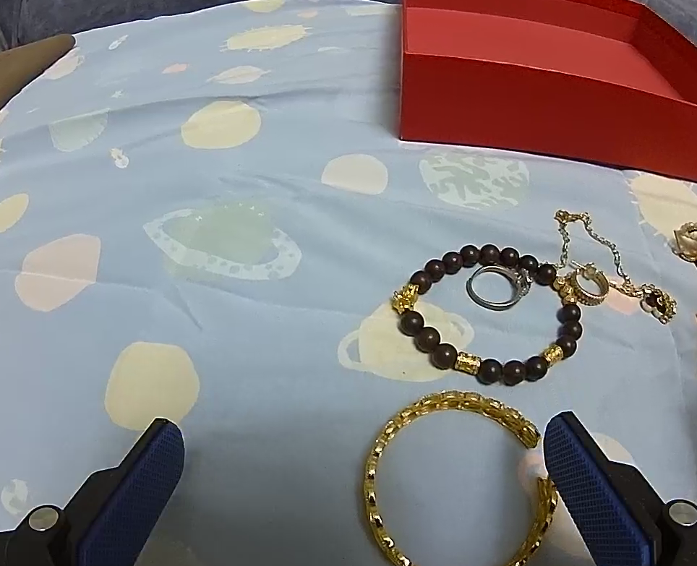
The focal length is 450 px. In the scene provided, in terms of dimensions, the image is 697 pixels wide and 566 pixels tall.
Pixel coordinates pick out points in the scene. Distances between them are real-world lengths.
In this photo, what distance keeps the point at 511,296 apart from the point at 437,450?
0.066 metres

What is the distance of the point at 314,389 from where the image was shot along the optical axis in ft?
0.451

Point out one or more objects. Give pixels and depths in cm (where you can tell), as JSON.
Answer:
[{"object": "dark bead bracelet", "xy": [492, 315]}, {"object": "empty red box", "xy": [567, 102], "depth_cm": 18.6}, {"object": "gold bangle", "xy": [455, 492]}]

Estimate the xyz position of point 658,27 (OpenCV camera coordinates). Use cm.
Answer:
(27.9, -23.9, 28.7)

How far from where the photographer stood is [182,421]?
130 mm

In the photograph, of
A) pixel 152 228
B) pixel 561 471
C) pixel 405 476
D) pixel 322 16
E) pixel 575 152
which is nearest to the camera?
pixel 561 471

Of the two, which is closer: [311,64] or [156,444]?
[156,444]

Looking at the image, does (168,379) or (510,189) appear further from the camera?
(510,189)

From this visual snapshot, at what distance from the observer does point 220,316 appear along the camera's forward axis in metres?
0.154

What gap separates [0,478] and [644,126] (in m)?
0.325

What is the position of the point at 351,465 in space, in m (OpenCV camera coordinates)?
(0.000, 0.053, 0.122)

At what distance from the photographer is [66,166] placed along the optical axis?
218 mm

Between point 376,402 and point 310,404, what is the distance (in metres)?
0.020

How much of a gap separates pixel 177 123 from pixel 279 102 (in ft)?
0.198

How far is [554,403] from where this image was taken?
0.434 feet

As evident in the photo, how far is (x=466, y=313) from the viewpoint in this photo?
15.5cm

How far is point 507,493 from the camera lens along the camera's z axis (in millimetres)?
115

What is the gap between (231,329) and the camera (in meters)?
0.151
